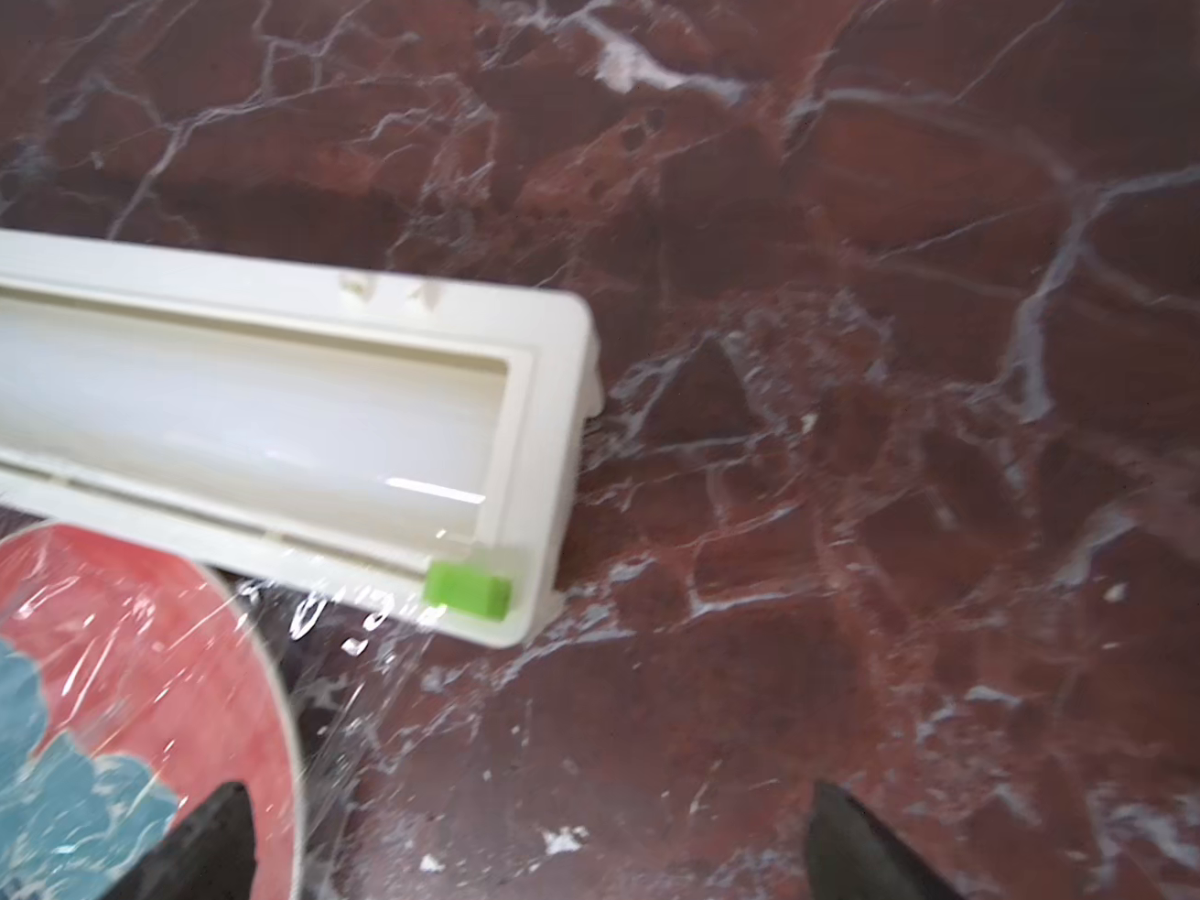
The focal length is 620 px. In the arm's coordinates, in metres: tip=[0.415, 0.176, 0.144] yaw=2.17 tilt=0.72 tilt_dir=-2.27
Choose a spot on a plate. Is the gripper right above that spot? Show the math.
Plate: pixel (64, 760)
Spot straight below the gripper: (615, 695)
Gap right in the picture ≈ -0.227 m
Gap up in the picture ≈ -0.031 m
Picture right, in the arm's axes = (cos(yaw), sin(yaw)) = (cos(2.17), sin(2.17)) = (-0.564, 0.826)
Picture up, in the arm's axes = (-sin(yaw), cos(yaw)) = (-0.826, -0.564)
Move = gap right × picture right + gap up × picture up = -0.227 × (-0.564, 0.826) + (-0.031) × (-0.826, -0.564) = (0.154, -0.170) m
New position = tip + move = (0.415, 0.176) + (0.154, -0.170) = (0.569, 0.006) m
Distance to move = √(0.154² + (-0.170)²) = 0.229 m
Lined up (within 0.02 m)? 0.229 ≥ 0.02, so no
